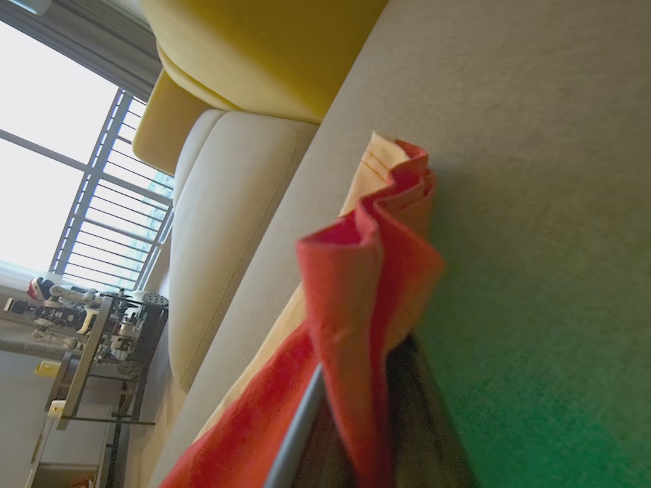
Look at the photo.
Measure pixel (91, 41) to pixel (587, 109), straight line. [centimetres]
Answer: 356.0 centimetres
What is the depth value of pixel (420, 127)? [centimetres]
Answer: 20.8 centimetres
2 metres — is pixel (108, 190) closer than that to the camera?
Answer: no
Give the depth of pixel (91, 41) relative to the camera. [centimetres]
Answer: 272.6 centimetres
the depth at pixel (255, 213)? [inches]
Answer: 24.0 inches
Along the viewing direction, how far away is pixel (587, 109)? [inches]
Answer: 4.7 inches
